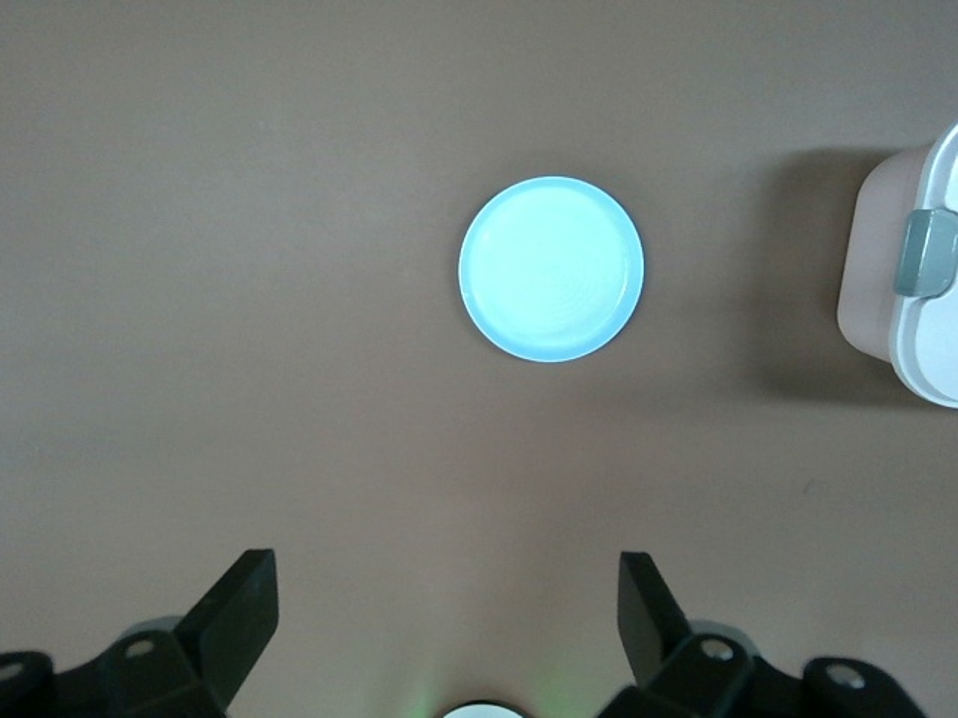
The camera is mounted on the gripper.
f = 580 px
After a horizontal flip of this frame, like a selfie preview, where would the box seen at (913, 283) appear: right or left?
Left
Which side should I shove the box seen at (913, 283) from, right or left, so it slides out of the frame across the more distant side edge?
Right
